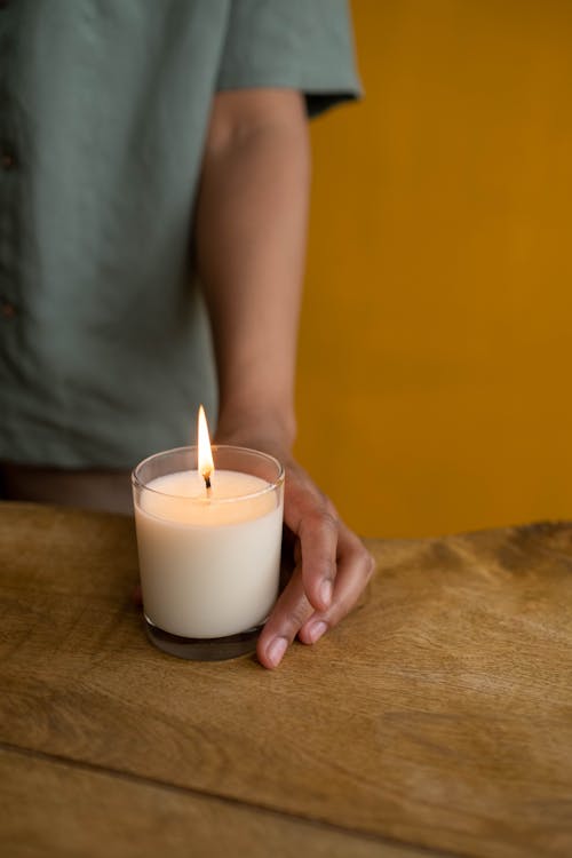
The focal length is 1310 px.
estimated width of the lit candle = 0.074 m
camera range to the lit candle = 0.664 m
